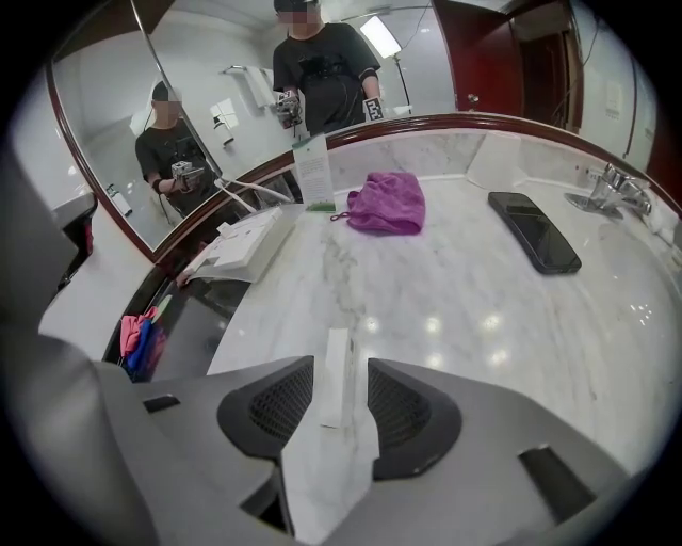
<question>How far would I have to move to get from the tray located at 252,253 to the small white toiletry packet located at 338,363 in a straight line? A rough figure will do. Answer in a sentence.</question>
<answer>The estimated distance from the small white toiletry packet located at 338,363 to the tray located at 252,253 is 19 cm.</answer>
<question>Find the depth of the tray located at 252,253. A rough figure will do. Answer in a sentence.</question>
<answer>Measured from the camera, the tray located at 252,253 is 21 cm away.</answer>
<question>Is point 432,173 more remote from the camera than the small white toiletry packet located at 338,363? Yes or no?</question>
<answer>yes</answer>
<question>What's the depth of point 315,254 in this frame? A rough figure will do. Answer in a sentence.</question>
<answer>The estimated depth of point 315,254 from the camera is 24 cm.</answer>
<question>Q: distance between point 432,173 and point 285,309? A rough figure will do. Answer in a sentence.</question>
<answer>A straight line from point 432,173 to point 285,309 would be 39 cm long.</answer>
<question>I'd like the distance from the camera to point 393,366. A rough figure will do. Answer in a sentence.</question>
<answer>Point 393,366 has a depth from the camera of 9 cm.</answer>
<question>point 401,392 or point 285,309 nearer to camera
Answer in a sentence.</question>
<answer>In the comparison between point 401,392 and point 285,309, the closer to the camera is point 401,392.</answer>
